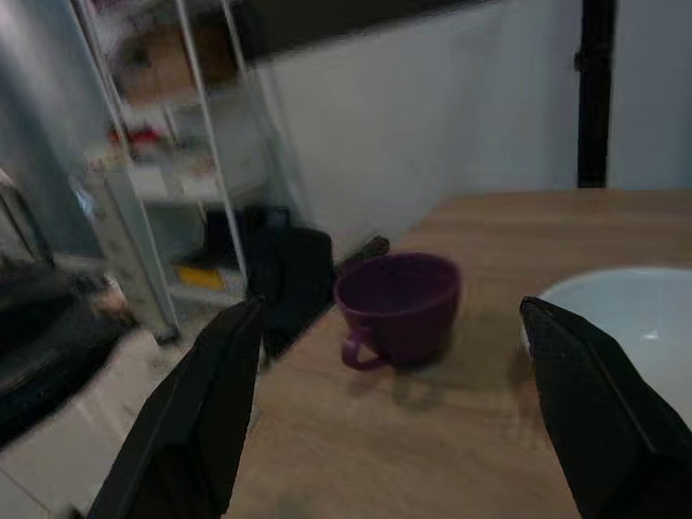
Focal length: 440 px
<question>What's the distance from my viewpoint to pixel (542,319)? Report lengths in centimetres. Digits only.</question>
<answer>10</answer>
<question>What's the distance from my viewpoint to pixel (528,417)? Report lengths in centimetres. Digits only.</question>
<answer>25</answer>
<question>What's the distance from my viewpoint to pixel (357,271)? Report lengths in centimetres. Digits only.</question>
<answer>34</answer>
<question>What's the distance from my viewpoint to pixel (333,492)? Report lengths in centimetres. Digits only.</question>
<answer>22</answer>
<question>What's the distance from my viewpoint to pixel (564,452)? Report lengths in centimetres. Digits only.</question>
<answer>9</answer>
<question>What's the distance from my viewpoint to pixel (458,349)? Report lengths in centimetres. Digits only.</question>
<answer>31</answer>
